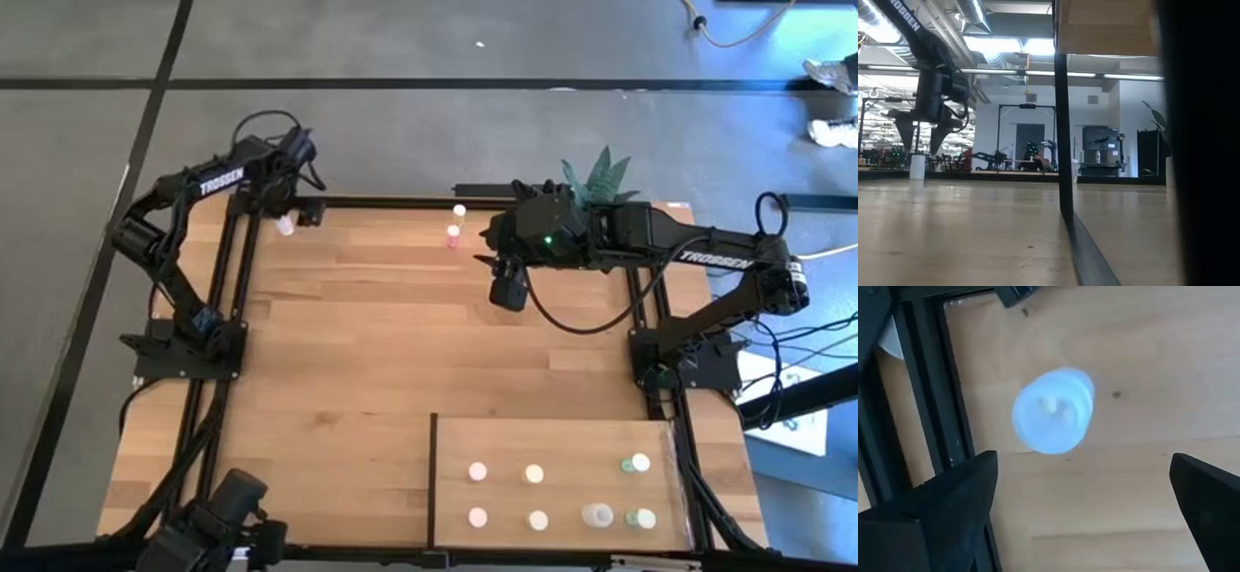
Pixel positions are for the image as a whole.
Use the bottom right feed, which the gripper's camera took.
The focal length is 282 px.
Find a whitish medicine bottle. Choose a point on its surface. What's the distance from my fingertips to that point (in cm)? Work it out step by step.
Where the fingertips would meet: at (1085, 467), depth ≈ 11.0 cm
Whitish medicine bottle: at (1052, 422), depth ≈ 11.6 cm
Ahead = object depth − fingertip depth = 11.6 − 11.0 = 0.6 cm
Right of the fingertips ≈ -1.3 cm
Down from the fingertips ≈ -1.7 cm
Straight-line distance = √(ahead² + right² + down²) = √(0.6² + (-1.3)² + (-1.7)²) = 2.2 cm
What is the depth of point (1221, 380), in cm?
15.7
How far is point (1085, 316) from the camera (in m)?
0.160
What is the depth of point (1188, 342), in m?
0.155
